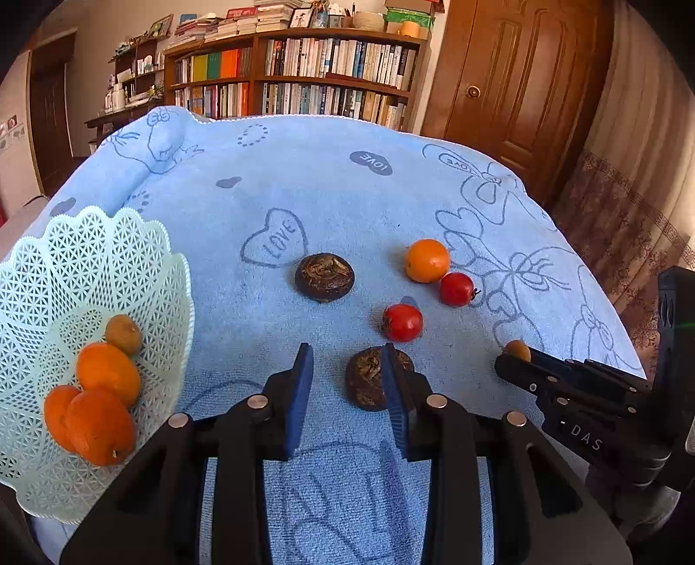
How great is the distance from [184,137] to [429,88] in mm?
1198

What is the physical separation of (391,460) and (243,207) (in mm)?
252

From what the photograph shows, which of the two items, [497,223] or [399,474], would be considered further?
[497,223]

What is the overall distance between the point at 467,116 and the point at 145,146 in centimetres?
133.8

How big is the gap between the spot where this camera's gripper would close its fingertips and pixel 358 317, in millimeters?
61

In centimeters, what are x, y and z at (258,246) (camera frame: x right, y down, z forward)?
(-7.3, -3.2, 21.6)

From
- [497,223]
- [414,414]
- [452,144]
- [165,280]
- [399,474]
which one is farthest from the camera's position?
[452,144]

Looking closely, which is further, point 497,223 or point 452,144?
point 452,144

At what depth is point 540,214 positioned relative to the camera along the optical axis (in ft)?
1.269

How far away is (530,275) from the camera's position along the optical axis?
0.262 m

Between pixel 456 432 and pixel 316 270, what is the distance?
14.2cm

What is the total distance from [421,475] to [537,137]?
1.477m

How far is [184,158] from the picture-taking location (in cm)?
31.4

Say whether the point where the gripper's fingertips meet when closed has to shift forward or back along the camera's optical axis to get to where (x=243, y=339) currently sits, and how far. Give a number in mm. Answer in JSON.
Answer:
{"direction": "forward", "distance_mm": 29}

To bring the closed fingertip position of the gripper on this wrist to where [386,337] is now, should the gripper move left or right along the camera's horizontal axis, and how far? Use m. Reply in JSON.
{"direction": "right", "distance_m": 0.029}

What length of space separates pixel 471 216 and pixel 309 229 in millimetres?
215

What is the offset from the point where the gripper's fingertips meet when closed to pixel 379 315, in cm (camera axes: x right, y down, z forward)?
(2.6, -1.2, 6.2)

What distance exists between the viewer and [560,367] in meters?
0.139

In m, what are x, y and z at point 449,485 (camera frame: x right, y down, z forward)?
(0.024, 0.045, 0.044)

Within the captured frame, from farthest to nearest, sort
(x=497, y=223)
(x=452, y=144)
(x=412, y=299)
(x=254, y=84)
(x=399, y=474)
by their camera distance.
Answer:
(x=254, y=84)
(x=452, y=144)
(x=497, y=223)
(x=412, y=299)
(x=399, y=474)

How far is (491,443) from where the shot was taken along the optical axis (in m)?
0.061

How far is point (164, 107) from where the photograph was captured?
28.0 cm

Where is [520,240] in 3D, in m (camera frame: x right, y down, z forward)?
(0.243, -0.061, 0.309)

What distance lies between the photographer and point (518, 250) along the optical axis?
29.3cm

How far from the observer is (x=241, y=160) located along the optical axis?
326 millimetres

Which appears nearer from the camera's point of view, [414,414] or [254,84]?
[414,414]

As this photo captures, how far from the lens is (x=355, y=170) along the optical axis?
34.7cm
